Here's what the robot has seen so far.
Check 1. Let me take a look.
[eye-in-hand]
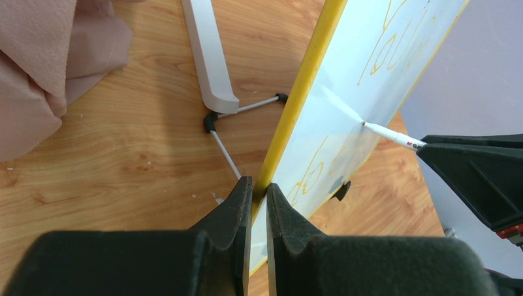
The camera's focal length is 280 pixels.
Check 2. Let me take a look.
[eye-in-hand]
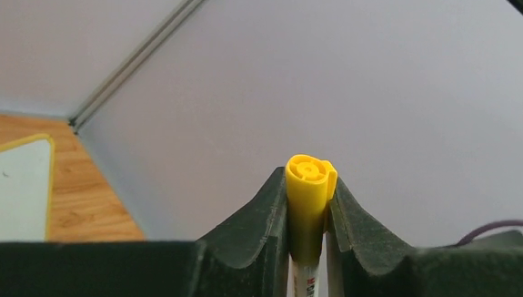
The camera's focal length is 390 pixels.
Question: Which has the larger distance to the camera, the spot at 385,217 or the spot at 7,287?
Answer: spot at 385,217

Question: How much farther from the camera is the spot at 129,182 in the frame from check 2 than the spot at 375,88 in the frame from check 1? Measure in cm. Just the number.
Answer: 83.6

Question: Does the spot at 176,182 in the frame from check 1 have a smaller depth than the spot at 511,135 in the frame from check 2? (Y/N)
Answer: Y

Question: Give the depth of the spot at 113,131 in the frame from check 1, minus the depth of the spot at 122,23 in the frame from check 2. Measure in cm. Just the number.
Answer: -67.3

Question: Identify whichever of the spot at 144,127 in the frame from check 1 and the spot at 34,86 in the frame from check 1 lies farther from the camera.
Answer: spot at 144,127 in the frame from check 1

